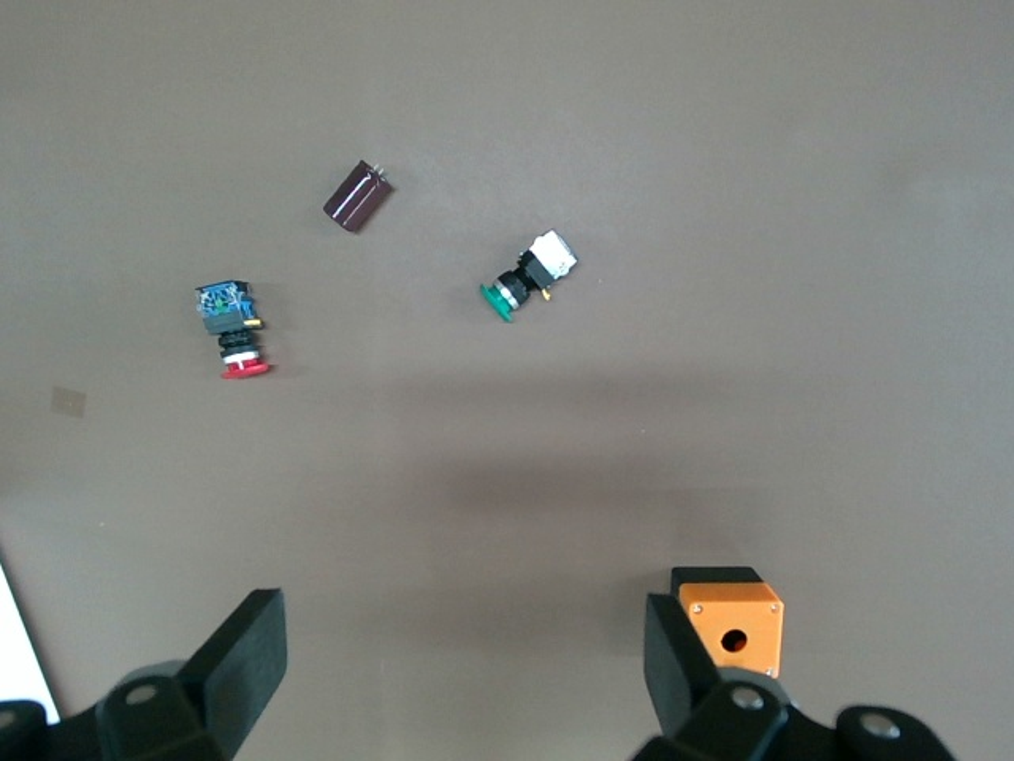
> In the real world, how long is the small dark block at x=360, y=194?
Roughly 5.2 cm
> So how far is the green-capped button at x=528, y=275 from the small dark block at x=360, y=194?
Roughly 14.8 cm
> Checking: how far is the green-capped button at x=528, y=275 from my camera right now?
Roughly 49.3 cm
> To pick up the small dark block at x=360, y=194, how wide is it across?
Roughly 3.3 cm
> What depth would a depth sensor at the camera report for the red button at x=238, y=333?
Roughly 50.8 cm
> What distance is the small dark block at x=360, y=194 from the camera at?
Roughly 48.6 cm
